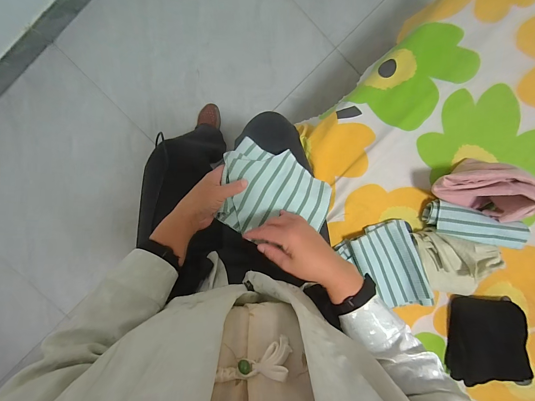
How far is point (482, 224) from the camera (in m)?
0.52
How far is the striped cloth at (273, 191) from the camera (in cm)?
46.3
